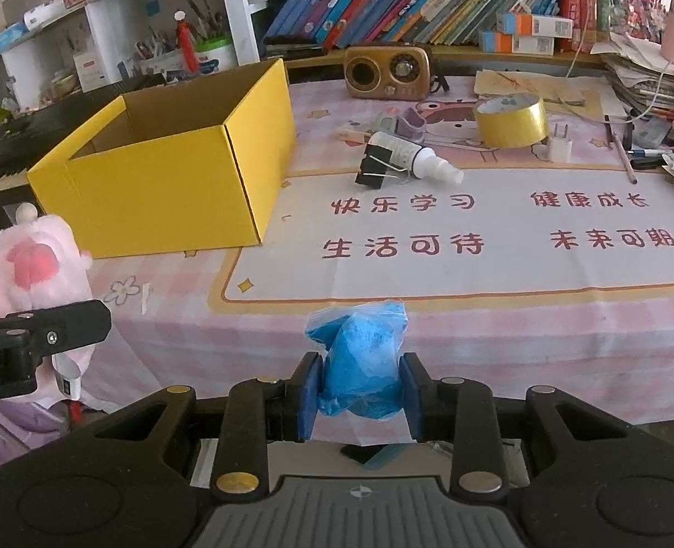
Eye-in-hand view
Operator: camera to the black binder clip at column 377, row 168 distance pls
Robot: It's roughly 0.396 metres from the lens.
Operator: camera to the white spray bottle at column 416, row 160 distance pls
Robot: It's roughly 0.392 metres from the lens.
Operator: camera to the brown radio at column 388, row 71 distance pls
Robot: It's roughly 0.562 metres from the lens.
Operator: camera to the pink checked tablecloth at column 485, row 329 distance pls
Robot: It's roughly 0.267 metres from the lens.
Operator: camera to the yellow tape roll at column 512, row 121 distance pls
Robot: It's roughly 0.396 metres from the lens.
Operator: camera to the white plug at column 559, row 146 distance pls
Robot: It's roughly 0.399 metres from the lens.
